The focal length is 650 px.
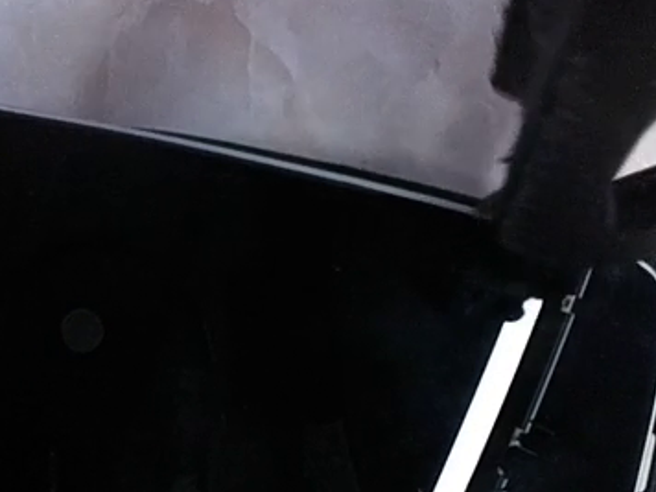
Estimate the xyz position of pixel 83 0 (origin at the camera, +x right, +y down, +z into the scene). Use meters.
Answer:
(-0.052, -0.052, 0.125)

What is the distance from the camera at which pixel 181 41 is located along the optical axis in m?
0.123

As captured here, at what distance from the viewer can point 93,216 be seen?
10.9 cm

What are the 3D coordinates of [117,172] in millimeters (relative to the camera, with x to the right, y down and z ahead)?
(-37, -13, 110)

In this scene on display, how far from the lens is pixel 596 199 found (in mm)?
69

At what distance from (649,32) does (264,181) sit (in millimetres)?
77

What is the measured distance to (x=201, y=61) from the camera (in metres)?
0.122

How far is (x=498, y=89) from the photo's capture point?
116mm

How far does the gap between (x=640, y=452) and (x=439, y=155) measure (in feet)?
0.214

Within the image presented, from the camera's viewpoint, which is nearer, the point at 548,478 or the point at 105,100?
the point at 548,478

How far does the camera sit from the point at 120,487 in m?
0.100

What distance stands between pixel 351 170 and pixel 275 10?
0.123 feet

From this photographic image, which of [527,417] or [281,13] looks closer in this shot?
[527,417]

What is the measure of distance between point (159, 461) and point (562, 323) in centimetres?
7.2

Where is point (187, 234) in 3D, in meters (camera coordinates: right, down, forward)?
(-0.024, -0.002, 0.108)

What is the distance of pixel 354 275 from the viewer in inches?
4.20

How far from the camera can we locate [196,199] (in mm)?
109

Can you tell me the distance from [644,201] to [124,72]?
0.317 feet

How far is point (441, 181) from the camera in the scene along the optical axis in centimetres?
11.8

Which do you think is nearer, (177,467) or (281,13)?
(177,467)
